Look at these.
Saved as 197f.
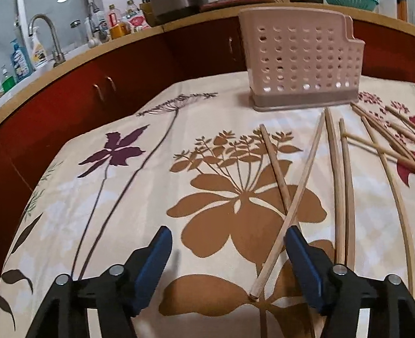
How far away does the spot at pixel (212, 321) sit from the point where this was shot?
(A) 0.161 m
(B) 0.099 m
(B) 0.099 m
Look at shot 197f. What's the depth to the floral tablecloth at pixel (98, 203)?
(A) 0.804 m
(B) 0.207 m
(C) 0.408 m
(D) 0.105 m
(B) 0.207 m
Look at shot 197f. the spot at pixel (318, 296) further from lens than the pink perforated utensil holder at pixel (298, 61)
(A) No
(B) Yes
(A) No
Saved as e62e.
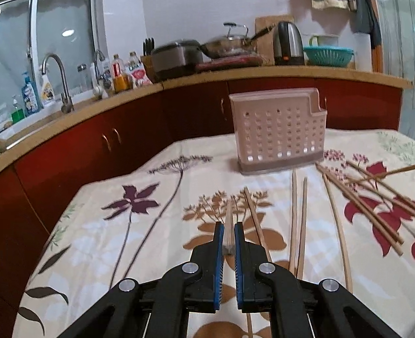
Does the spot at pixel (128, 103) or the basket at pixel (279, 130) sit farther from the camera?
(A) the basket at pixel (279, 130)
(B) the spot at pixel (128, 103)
(B) the spot at pixel (128, 103)
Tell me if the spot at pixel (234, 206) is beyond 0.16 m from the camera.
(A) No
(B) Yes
(B) Yes
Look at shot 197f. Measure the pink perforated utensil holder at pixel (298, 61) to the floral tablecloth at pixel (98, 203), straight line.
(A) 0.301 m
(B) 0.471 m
(A) 0.301 m
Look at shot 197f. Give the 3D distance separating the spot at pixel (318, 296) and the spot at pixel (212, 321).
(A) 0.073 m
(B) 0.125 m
(A) 0.073 m
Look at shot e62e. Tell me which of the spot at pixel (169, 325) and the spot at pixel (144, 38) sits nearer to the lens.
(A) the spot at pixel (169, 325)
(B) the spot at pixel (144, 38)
(A) the spot at pixel (169, 325)
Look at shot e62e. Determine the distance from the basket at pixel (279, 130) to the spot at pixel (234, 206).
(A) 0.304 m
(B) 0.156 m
(B) 0.156 m
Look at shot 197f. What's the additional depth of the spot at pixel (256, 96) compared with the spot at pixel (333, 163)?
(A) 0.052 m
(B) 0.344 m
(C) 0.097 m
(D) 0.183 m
(C) 0.097 m
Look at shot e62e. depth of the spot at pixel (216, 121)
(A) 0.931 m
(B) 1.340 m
(A) 0.931 m
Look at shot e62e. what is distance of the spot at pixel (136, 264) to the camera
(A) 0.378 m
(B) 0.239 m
(B) 0.239 m
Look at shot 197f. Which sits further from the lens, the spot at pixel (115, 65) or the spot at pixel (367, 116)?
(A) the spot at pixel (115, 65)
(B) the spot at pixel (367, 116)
(A) the spot at pixel (115, 65)
